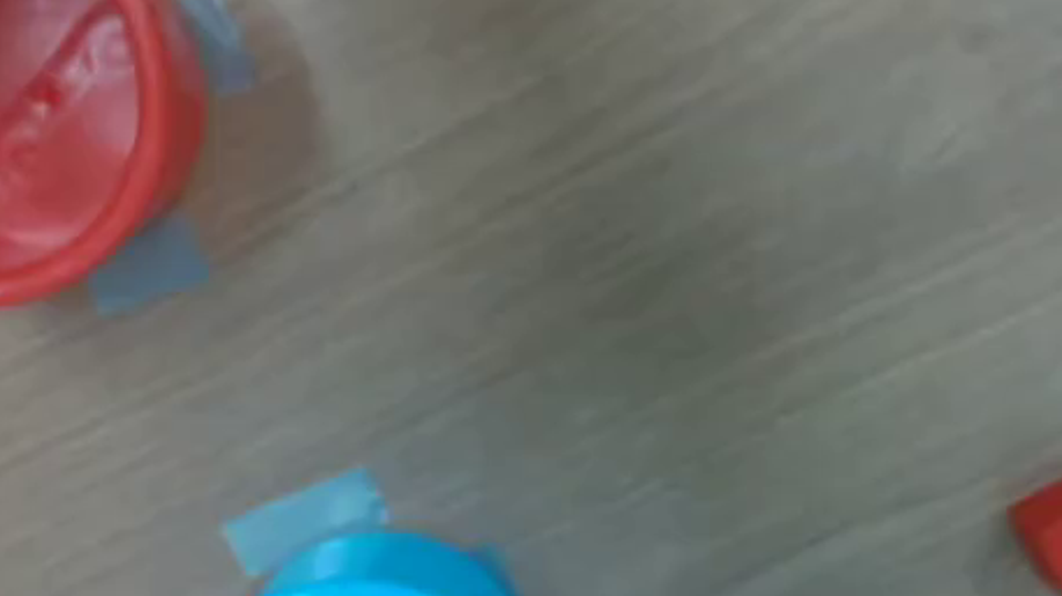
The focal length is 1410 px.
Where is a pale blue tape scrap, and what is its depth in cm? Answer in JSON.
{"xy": [342, 506], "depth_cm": 40.3}
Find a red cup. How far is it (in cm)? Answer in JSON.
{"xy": [42, 96], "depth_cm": 36.9}
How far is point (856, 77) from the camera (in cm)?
38.7
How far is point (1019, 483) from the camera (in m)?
0.415
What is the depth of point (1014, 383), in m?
0.408
